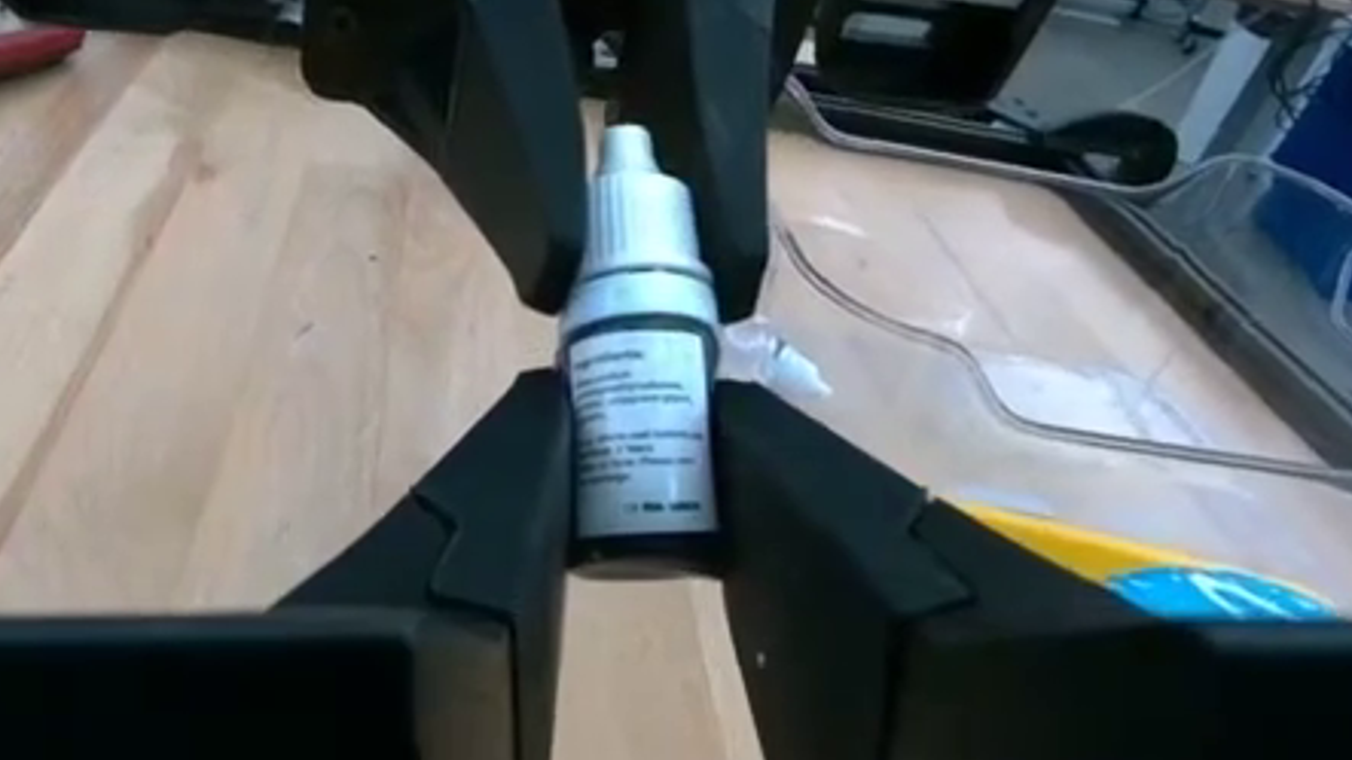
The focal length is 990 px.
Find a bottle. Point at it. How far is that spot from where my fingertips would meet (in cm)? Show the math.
Where the fingertips would meet: pixel (632, 413), depth ~ 10.9 cm
Bottle: pixel (636, 328), depth ~ 9.7 cm
Ahead = object depth - fingertip depth = 9.7 - 10.9 = -1.2 cm
Right of the fingertips ~ -0.1 cm
Down from the fingertips ~ -1.0 cm
Straight-line distance = sqrt(ahead**2 + right**2 + down**2) = sqrt((-1.2)**2 + (-0.1)**2 + (-1.0)**2) = 1.6 cm
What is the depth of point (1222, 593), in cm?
21.9
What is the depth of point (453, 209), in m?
0.45
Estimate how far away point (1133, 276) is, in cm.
53.6
